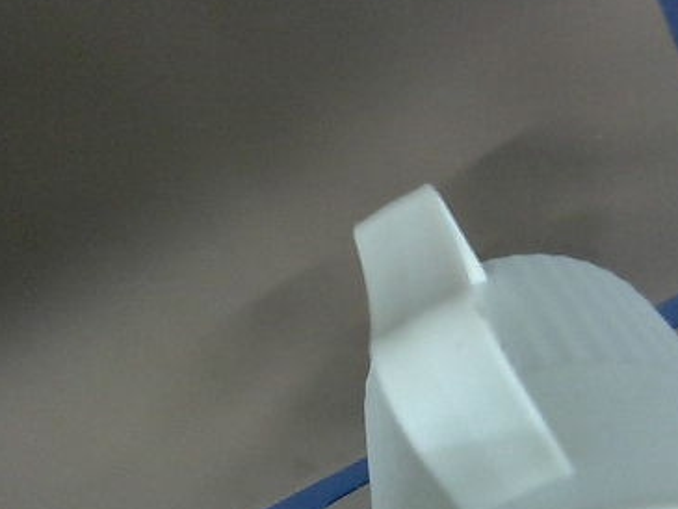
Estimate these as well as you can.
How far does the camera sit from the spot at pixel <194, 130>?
208 millimetres
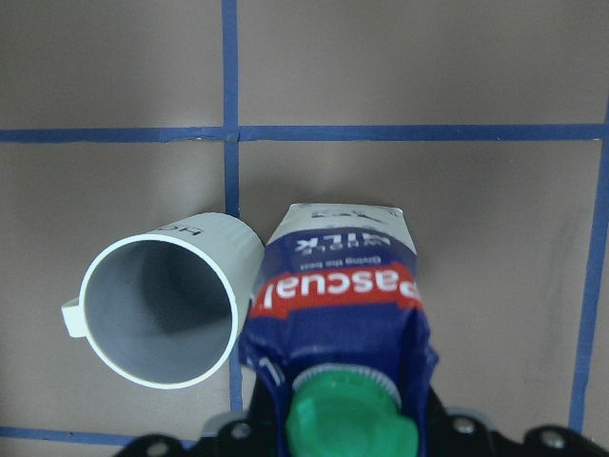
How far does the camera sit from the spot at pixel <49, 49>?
295 millimetres
